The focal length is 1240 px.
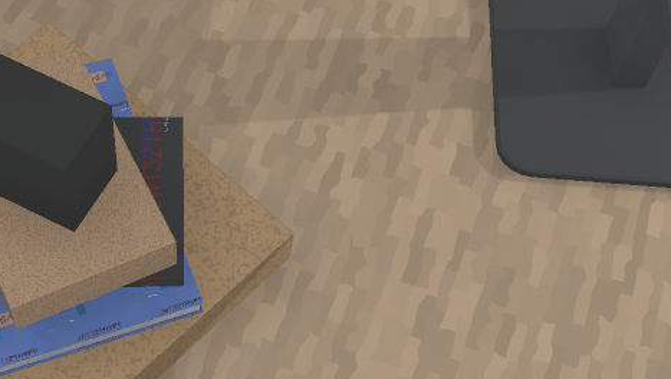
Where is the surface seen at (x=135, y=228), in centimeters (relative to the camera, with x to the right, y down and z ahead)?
(-11.9, 2.4, 73.7)

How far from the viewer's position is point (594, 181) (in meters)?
0.89

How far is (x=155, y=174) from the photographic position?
793 millimetres

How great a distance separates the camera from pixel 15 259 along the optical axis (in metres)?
0.72

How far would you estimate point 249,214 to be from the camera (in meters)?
0.81

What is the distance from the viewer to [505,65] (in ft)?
3.05

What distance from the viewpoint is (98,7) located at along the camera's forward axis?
931 mm

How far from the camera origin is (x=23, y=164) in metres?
0.69

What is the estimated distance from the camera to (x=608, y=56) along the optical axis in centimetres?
94.5

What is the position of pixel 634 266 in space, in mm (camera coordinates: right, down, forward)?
(209, 54, 865)

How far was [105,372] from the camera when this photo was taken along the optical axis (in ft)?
2.46

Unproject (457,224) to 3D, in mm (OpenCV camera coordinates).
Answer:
(86, 25, 867)
